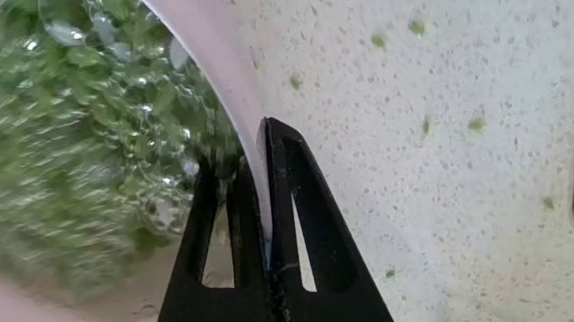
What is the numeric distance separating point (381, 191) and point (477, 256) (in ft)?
0.264

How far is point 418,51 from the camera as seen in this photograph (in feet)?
1.029

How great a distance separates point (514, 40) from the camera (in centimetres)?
29.8

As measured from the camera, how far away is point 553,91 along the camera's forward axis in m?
0.307

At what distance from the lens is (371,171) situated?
1.201ft

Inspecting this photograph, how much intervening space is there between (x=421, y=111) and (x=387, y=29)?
0.057 m

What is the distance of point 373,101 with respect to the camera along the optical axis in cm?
33.7

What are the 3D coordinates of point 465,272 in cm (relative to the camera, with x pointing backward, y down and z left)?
(-38.7, 8.0, -12.6)

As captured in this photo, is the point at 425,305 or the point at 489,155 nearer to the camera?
the point at 489,155

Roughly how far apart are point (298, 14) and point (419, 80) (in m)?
0.084

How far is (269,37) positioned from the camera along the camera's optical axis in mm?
330

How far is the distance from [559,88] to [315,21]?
0.462ft

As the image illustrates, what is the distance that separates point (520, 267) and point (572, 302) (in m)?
0.042

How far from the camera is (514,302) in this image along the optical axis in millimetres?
388

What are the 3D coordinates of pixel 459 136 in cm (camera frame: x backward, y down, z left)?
(-33.6, -1.5, -10.6)

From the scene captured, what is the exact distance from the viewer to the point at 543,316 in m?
0.385

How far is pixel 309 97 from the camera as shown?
1.135 ft

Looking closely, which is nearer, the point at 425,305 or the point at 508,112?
the point at 508,112

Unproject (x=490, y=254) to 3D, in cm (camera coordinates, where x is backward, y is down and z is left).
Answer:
(-37.4, 6.5, -13.8)

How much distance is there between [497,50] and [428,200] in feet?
0.369
